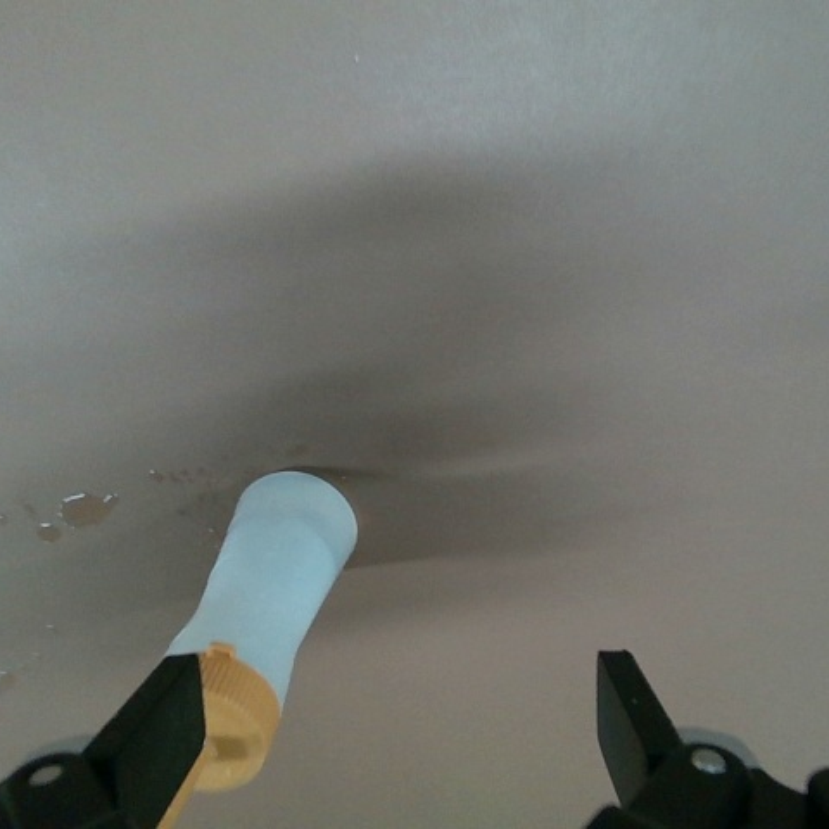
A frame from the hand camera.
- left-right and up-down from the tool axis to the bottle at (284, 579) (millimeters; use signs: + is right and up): -66, -37
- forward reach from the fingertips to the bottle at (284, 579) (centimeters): 15.6
